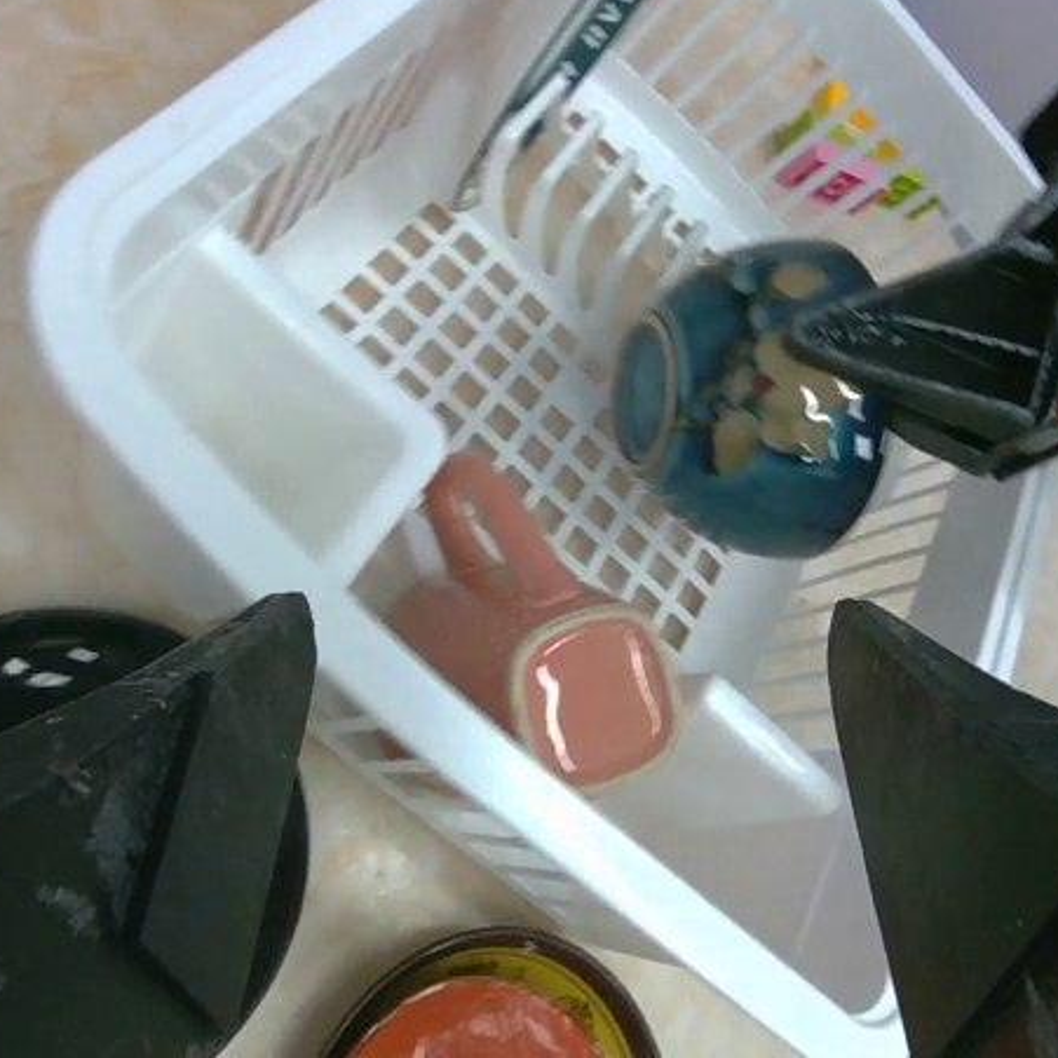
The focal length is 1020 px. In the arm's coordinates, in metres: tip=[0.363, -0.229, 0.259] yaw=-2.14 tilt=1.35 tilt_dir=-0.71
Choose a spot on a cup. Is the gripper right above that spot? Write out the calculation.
Cup: at (749, 437)
Spot straight below the gripper: (190, 810)
Gap right in the picture ≈ 0.140 m
Gap up in the picture ≈ 0.119 m
Picture right, in the arm's axes = (cos(yaw), sin(yaw)) = (cos(-2.14), sin(-2.14)) = (-0.539, -0.842)
Picture up, in the arm's axes = (-sin(yaw), cos(yaw)) = (0.842, -0.539)
Move = gap right * picture right + gap up * picture up = 0.140 * (-0.539, -0.842) + 0.119 * (0.842, -0.539) = (0.025, -0.182) m
Goal = tip + move = (0.363, -0.229) + (0.025, -0.182) = (0.388, -0.411) m
Length of the move = sqrt(0.025^2 + (-0.182)^2) = 0.184 m
Lined up (within 0.02 m)? 0.184 >= 0.02, so no
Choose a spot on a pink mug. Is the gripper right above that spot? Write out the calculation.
Pink mug: at (529, 636)
Spot straight below the gripper: (190, 810)
Gap right in the picture ≈ 0.052 m
Gap up in the picture ≈ 0.033 m
Picture right, in the arm's axes = (cos(yaw), sin(yaw)) = (cos(-2.14), sin(-2.14)) = (-0.539, -0.842)
Picture up, in the arm's axes = (-sin(yaw), cos(yaw)) = (0.842, -0.539)
Move = gap right * picture right + gap up * picture up = 0.052 * (-0.539, -0.842) + 0.033 * (0.842, -0.539) = (0.000, -0.062) m
Goal = tip + move = (0.363, -0.229) + (0.000, -0.062) = (0.363, -0.291) m
Length of the move = sqrt(0.000^2 + (-0.062)^2) = 0.062 m
Lined up (within 0.02 m)? 0.062 >= 0.02, so no
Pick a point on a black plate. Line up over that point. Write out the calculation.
Black plate: at (10, 665)
Spot straight below the gripper: (190, 810)
Gap right in the picture ≈ -0.062 m
Gap up in the picture ≈ 0.036 m
Picture right, in the arm's axes = (cos(yaw), sin(yaw)) = (cos(-2.14), sin(-2.14)) = (-0.539, -0.842)
Picture up, in the arm's axes = (-sin(yaw), cos(yaw)) = (0.842, -0.539)
Move = gap right * picture right + gap up * picture up = -0.062 * (-0.539, -0.842) + 0.036 * (0.842, -0.539) = (0.064, 0.033) m
Goal = tip + move = (0.363, -0.229) + (0.064, 0.033) = (0.427, -0.196) m
Length of the move = sqrt(0.064^2 + 0.033^2) = 0.072 m
Lined up before the move (within 0.02 m)? 0.072 >= 0.02, so no
